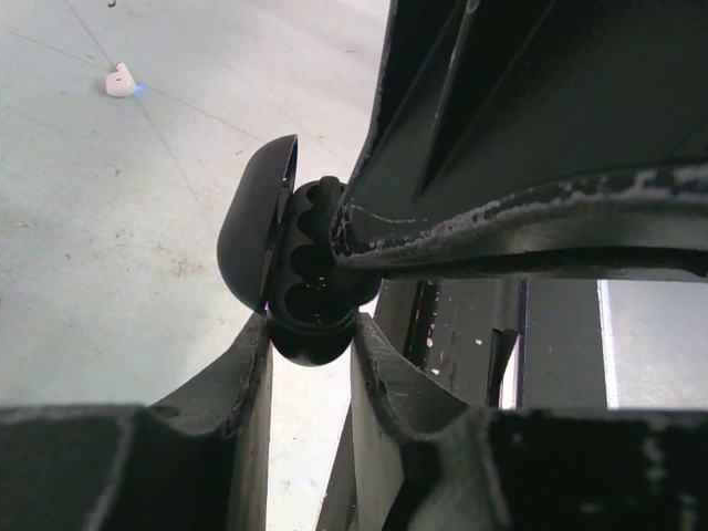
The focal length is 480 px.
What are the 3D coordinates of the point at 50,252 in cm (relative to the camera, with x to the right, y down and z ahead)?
(-15.1, -0.6, 22.5)

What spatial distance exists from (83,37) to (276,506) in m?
0.32

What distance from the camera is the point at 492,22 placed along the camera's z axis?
0.07 m

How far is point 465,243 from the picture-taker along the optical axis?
2.62 inches

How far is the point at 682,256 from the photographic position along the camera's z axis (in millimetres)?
60

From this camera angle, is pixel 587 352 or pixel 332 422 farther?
pixel 587 352

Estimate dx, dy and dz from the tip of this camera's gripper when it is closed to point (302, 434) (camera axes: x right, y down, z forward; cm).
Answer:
(-1.2, 6.2, 7.6)

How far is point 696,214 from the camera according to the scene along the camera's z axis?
39mm

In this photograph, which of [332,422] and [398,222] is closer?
[398,222]

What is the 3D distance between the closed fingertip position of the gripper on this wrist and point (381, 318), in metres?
0.14

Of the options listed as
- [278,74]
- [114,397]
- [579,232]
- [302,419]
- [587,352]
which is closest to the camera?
[579,232]

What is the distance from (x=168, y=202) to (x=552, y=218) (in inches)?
9.87

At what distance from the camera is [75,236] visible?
0.23 metres

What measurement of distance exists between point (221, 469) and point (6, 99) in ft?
0.96

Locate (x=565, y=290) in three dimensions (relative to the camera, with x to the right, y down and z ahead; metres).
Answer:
(0.145, 0.017, 0.336)

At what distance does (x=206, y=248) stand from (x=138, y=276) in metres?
0.04

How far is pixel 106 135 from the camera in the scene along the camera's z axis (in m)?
0.27

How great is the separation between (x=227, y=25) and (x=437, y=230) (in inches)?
14.46

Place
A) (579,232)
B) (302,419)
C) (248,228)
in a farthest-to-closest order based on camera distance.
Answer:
(302,419) > (248,228) > (579,232)

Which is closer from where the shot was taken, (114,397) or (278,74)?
(114,397)

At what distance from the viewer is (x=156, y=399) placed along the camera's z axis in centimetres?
20.8

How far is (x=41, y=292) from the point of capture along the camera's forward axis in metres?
0.21

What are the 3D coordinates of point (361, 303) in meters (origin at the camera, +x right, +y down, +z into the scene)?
(0.002, 0.010, 0.126)

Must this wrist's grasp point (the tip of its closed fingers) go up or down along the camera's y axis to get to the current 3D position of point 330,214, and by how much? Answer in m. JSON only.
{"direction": "up", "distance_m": 0.033}

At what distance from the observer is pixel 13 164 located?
0.794 ft

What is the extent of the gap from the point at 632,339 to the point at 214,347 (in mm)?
279

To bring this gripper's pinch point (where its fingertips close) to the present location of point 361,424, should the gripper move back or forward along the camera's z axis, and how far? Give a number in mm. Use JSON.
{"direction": "back", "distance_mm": 39}
